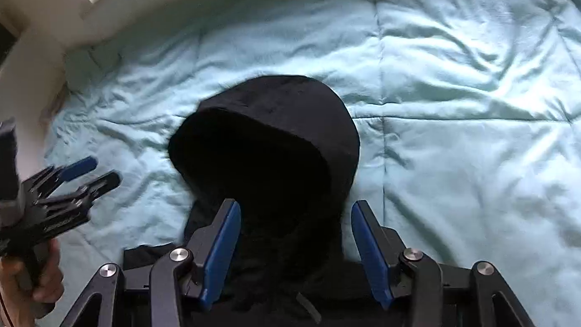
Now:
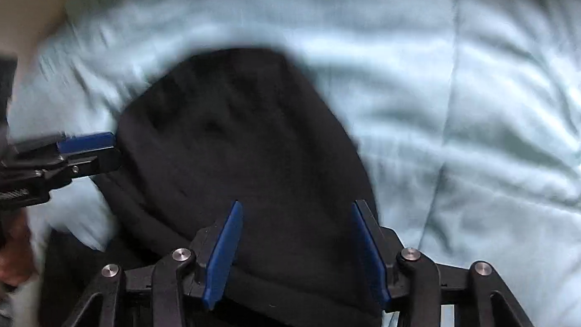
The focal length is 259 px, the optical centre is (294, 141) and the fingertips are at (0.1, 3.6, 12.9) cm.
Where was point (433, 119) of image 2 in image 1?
[372, 92]
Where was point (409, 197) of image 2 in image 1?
[368, 139]
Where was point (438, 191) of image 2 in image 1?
[385, 131]
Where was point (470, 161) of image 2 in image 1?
[399, 108]
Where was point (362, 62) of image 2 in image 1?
[321, 70]
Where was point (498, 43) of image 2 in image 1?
[410, 28]
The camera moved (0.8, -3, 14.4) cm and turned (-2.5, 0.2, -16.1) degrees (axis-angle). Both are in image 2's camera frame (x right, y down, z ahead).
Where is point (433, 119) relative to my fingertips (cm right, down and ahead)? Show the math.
Match in image 1: (372, 92)
Lens distortion: too large to triangulate
Depth by eye ~ 18.1 cm
Right of the camera ~ 10.8 cm
Down from the camera ~ -1.7 cm
Offset = (right, down, depth) - fingertips = (10.8, -1.7, 18.1) - (0.1, 3.6, 12.9) = (10.7, -5.3, 5.2) cm
If I closed now, would that point be between the fingertips? no
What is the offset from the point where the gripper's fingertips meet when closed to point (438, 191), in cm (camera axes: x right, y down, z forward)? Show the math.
Match in image 1: (385, 131)
Lens distortion: too large to triangulate
Depth by eye ~ 16.1 cm
Right of the camera ~ 10.2 cm
Down from the camera ~ 3.6 cm
Offset = (right, down, depth) - fingertips = (10.2, 3.6, 16.1) - (0.1, 3.6, 12.9) = (10.1, 0.0, 3.2) cm
If I closed now, would that point be between the fingertips? no
